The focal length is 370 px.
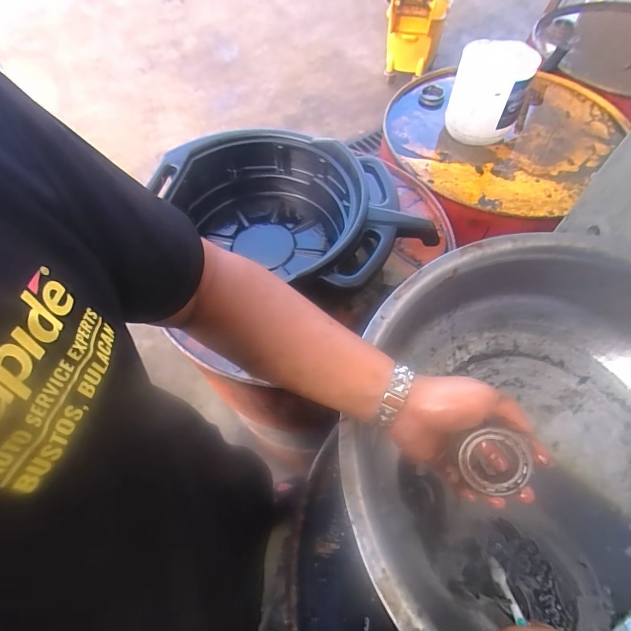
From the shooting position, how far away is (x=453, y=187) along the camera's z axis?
0.788 metres

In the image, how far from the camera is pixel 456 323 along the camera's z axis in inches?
21.91

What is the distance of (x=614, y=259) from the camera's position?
46.0 cm

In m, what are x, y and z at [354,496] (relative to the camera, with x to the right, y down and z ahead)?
(0.039, 0.182, 0.370)

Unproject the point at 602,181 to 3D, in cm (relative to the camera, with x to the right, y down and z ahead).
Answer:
(37.3, -17.4, 47.8)

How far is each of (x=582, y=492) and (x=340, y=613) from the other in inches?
13.58

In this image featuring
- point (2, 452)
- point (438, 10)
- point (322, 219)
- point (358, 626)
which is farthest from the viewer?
point (438, 10)

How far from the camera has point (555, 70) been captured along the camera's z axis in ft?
3.184

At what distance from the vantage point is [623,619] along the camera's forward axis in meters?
0.416

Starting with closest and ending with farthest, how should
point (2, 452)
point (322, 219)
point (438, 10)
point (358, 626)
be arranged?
point (2, 452) → point (358, 626) → point (322, 219) → point (438, 10)

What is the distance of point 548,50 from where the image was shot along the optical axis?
1024mm

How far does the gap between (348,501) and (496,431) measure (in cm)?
15.8

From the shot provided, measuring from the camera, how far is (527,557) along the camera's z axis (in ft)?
1.462

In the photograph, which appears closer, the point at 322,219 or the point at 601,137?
the point at 322,219

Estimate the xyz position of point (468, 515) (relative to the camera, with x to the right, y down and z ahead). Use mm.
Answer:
(197, 258, 474)

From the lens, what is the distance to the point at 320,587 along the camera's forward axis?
44.9 centimetres

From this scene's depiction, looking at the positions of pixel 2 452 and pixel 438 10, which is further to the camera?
pixel 438 10

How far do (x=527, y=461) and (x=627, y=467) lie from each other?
28.7cm

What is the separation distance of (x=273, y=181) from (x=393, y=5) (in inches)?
79.82

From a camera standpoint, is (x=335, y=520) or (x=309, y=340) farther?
(x=335, y=520)

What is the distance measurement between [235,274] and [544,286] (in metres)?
0.434

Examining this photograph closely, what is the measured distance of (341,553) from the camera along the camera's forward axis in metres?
0.465

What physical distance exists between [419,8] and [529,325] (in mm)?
2214
